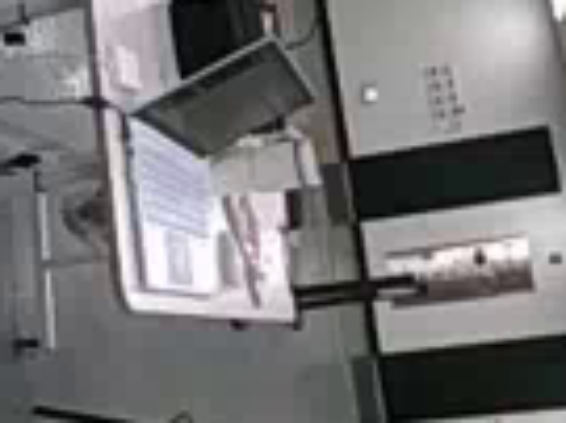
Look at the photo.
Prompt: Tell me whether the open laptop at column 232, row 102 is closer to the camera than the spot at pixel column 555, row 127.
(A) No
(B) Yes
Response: B

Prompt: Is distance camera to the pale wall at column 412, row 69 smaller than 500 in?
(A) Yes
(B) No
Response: A

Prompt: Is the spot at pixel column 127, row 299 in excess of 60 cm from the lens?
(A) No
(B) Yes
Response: B

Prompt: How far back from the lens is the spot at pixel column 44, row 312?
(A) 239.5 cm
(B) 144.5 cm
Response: A

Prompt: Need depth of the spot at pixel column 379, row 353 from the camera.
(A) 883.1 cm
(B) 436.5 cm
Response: A

